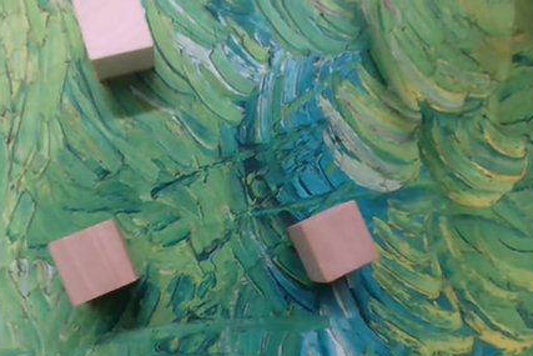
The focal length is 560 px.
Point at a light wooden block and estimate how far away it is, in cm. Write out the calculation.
Position in the image: (112, 23)
Edges: (85, 42), (146, 24)
Apparent size = √((146 − 85)² + (42 − 24)²) = 64 px
Actual size ≈ 2.9 cm
Depth = focal length × actual size ÷ apparent size = 560 × 2.9 ÷ 64 = 25.4 cm
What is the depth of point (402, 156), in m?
0.299
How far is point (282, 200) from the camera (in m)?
0.291
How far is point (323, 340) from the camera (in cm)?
28.8
